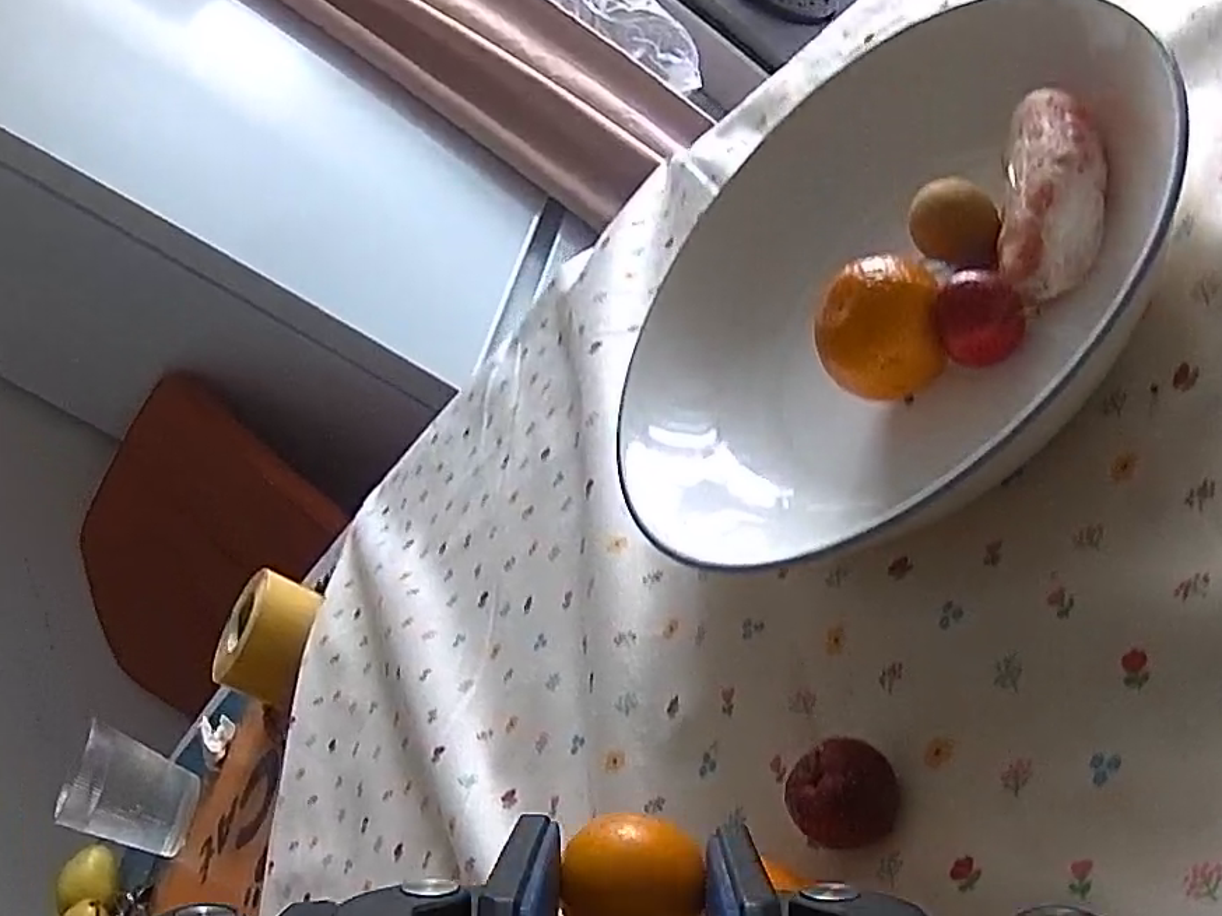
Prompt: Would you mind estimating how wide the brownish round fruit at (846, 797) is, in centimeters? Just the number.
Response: 2.6

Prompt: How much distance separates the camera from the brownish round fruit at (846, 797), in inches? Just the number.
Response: 8.9

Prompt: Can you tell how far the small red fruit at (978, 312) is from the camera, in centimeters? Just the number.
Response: 24.8

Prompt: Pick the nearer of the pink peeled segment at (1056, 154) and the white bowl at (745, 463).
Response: pink peeled segment

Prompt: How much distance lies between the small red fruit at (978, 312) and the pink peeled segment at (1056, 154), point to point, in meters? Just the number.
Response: 0.049

